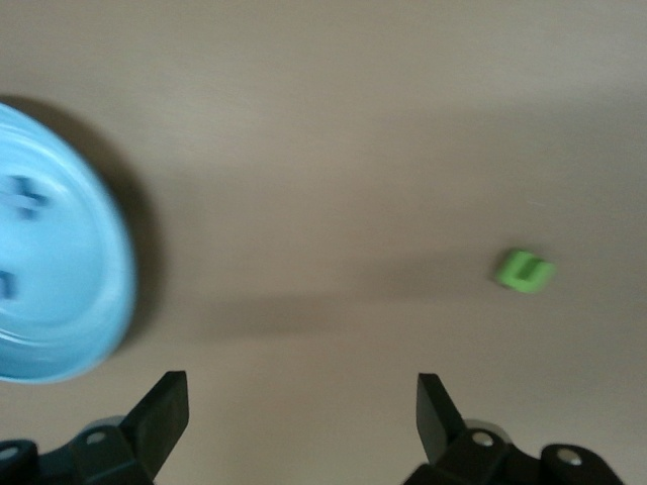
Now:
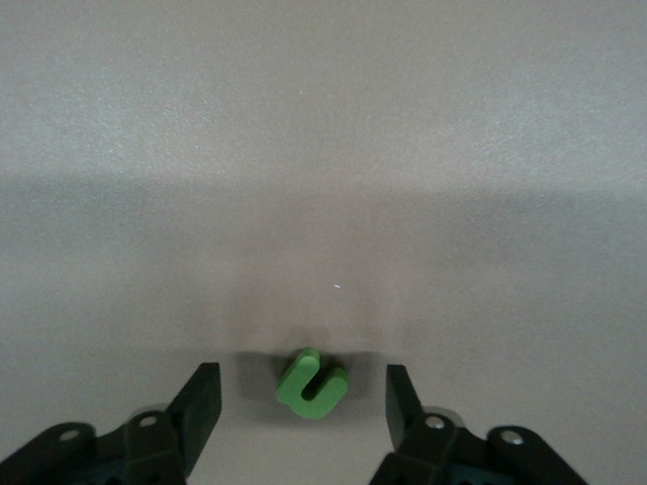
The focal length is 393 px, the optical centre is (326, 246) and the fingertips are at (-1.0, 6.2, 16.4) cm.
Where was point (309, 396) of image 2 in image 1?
[521, 277]
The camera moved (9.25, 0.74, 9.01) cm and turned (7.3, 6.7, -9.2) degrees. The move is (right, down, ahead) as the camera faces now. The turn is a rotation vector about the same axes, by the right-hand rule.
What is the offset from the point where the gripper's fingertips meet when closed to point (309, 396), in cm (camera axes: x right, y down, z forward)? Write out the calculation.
Match in image 1: (521, 277)
Lens distortion: small
Corrected for the turn = (521, 277) rotated by (-7.3, -6.7, 9.2) degrees = (459, 352)
Parallax in x = 459 − 309 = 150 px
Pixels from centre = 459 − 326 = 133 px
Depth = (focal length × move right − pixels from centre × move ahead) / parallax = (393 × 9.25 − 133 × 9.01) / 150 = (3635.25 − 1198.33) / 150 = 2436.92 / 150 = 16.2 cm
Right of the camera = (x − centre x) × depth / focal length = (309 − 326) × 16.2 / 393 = -0.7 cm
Down from the camera = (y − centre y) × depth / focal length = (396 − 246) × 16.2 / 393 = 6.2 cm
Offset = (right, down, depth) − fingertips = (-0.7, 6.2, 16.2) − (-1.0, 6.2, 16.4) = (0.3, 0.0, -0.2) cm
Between the fingers? yes
